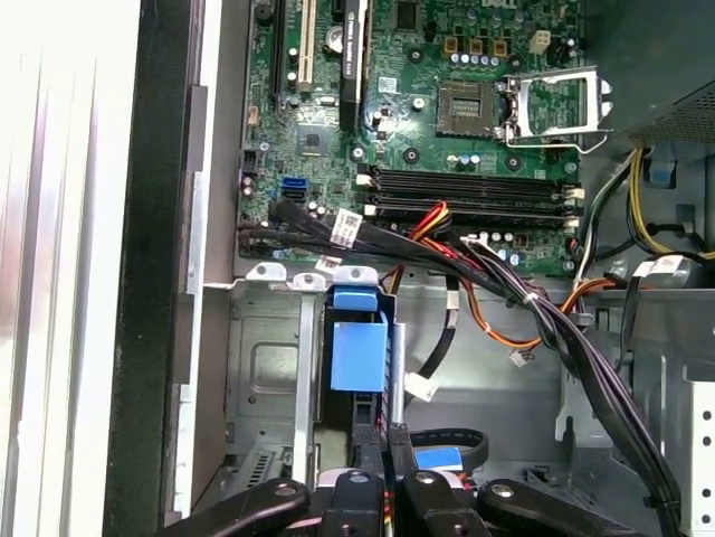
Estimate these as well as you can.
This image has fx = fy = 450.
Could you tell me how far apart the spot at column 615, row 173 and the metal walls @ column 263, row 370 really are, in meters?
~0.290 meters

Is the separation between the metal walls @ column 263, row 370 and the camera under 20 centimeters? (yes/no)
no

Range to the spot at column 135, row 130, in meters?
~0.153 meters

